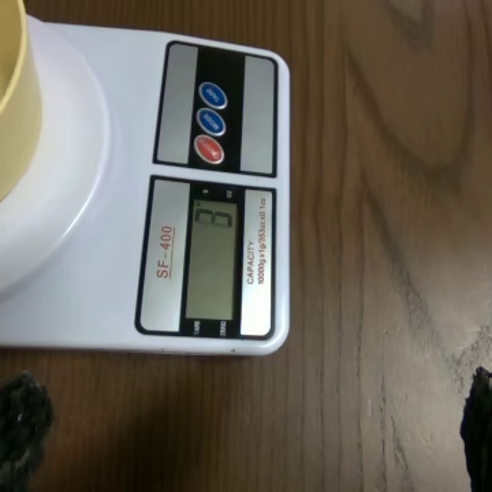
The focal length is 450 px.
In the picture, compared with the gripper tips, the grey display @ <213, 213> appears higher.
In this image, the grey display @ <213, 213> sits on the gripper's left.
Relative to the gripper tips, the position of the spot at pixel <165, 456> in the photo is lower.
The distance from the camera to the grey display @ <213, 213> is 19.3 cm.
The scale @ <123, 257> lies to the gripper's left.
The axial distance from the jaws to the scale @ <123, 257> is 8.8 cm.
